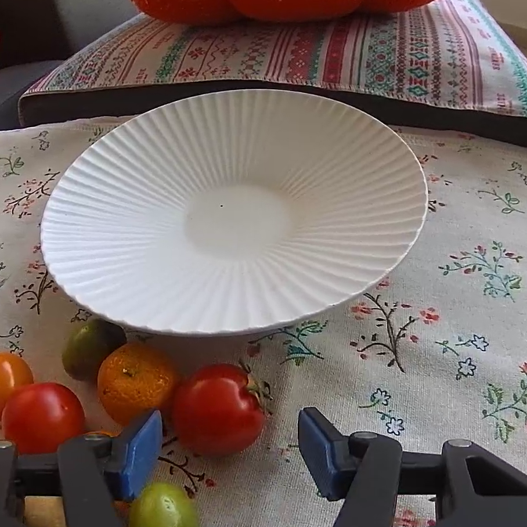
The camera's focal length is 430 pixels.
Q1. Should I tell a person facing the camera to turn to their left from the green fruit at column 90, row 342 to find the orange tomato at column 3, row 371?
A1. no

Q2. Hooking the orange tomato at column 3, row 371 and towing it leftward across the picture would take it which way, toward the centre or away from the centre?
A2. away from the centre

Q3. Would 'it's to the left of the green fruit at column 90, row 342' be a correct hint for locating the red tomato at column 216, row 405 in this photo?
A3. no

